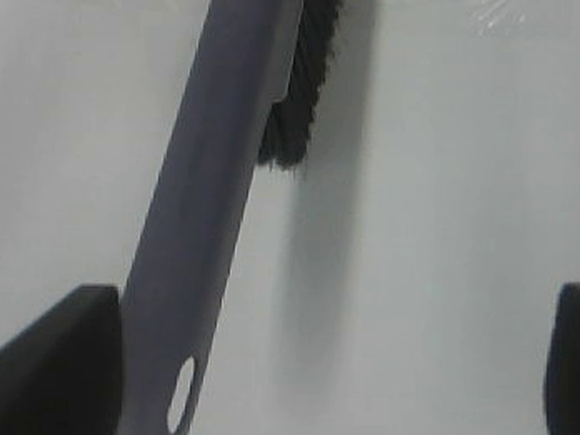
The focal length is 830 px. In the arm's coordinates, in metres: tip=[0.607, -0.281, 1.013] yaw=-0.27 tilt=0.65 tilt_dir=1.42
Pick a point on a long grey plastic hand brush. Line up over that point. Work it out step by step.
Long grey plastic hand brush: at (244, 59)
Spot straight below the gripper: (374, 362)
Offset right in the picture ≈ -0.041 m
Offset up in the picture ≈ 0.101 m
Picture right, in the arm's axes = (cos(yaw), sin(yaw)) = (cos(-0.27), sin(-0.27)) = (0.964, -0.267)
Picture up, in the arm's axes = (-sin(yaw), cos(yaw)) = (0.267, 0.964)
Move = offset right × picture right + offset up × picture up = -0.041 × (0.964, -0.267) + 0.101 × (0.267, 0.964) = (-0.013, 0.108) m
Target = tip + move = (0.607, -0.281) + (-0.013, 0.108) = (0.594, -0.173) m
Length of the move = √((-0.013)² + 0.108²) = 0.109 m
Lined up to begin with (within 0.02 m)? 0.109 ≥ 0.02, so no
